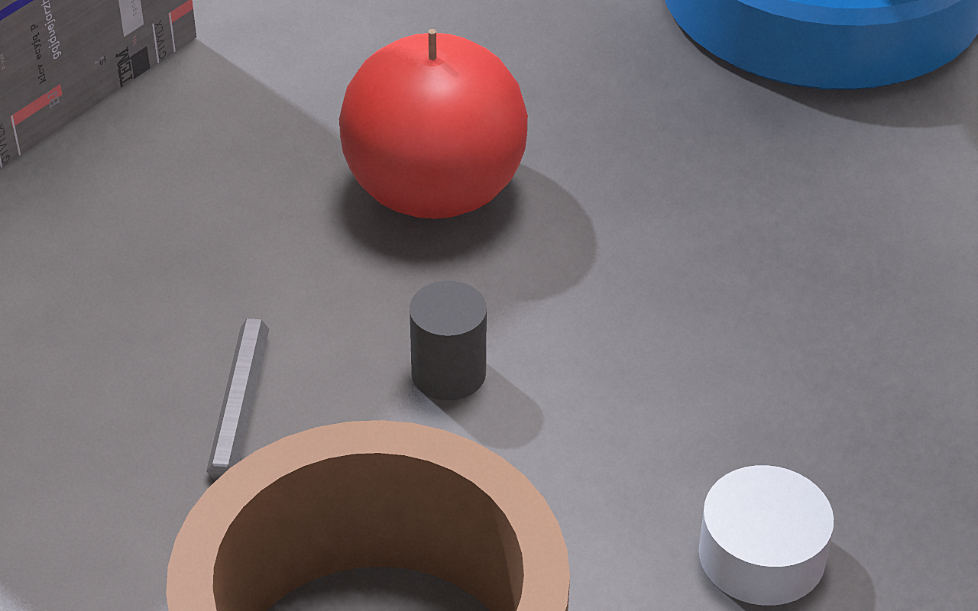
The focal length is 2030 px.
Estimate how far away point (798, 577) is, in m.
0.541
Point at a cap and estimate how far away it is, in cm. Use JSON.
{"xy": [765, 535], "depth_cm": 54.3}
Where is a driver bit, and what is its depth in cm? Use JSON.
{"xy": [238, 398], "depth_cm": 58.9}
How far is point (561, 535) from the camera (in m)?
0.503
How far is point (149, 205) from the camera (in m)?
0.658
